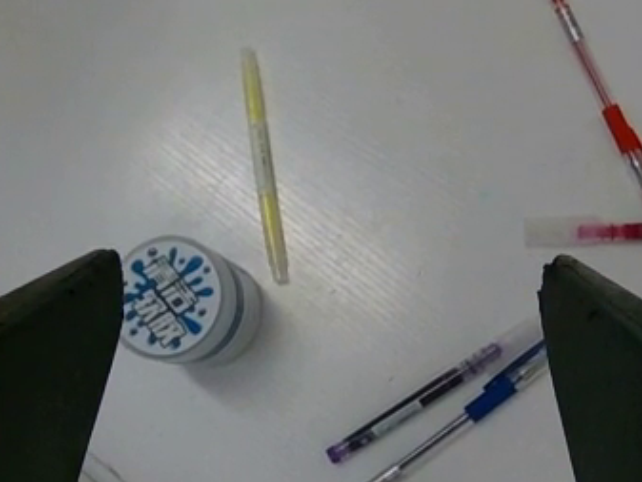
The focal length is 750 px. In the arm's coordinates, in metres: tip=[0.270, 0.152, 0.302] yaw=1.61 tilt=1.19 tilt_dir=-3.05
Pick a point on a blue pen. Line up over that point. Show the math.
Blue pen: pixel (528, 364)
Spot straight below the gripper: (424, 365)
Error right in the image ≈ 0.057 m
Error up in the image ≈ -0.001 m
Image right, in the arm's axes = (cos(yaw), sin(yaw)) = (cos(1.61), sin(1.61)) = (-0.039, 0.999)
Image up, in the arm's axes = (-sin(yaw), cos(yaw)) = (-0.999, -0.039)
Move = error right × image right + error up × image up = 0.057 × (-0.039, 0.999) + (-0.001) × (-0.999, -0.039) = (-0.001, 0.057) m
Goal = tip + move = (0.270, 0.152) + (-0.001, 0.057) = (0.269, 0.209) m
Distance to move = √((-0.001)² + 0.057²) = 0.057 m
Lined up already (within 0.02 m)? 0.057 ≥ 0.02, so no
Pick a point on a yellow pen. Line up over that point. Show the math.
Yellow pen: pixel (258, 130)
Spot straight below the gripper: (424, 365)
Error right in the image ≈ -0.099 m
Error up in the image ≈ 0.143 m
Image right, in the arm's axes = (cos(yaw), sin(yaw)) = (cos(1.61), sin(1.61)) = (-0.039, 0.999)
Image up, in the arm's axes = (-sin(yaw), cos(yaw)) = (-0.999, -0.039)
Move = error right × image right + error up × image up = -0.099 × (-0.039, 0.999) + 0.143 × (-0.999, -0.039) = (-0.139, -0.104) m
Goal = tip + move = (0.270, 0.152) + (-0.139, -0.104) = (0.131, 0.048) m
Distance to move = √((-0.139)² + (-0.104)²) = 0.174 m
Lined up already (within 0.02 m)? 0.174 ≥ 0.02, so no
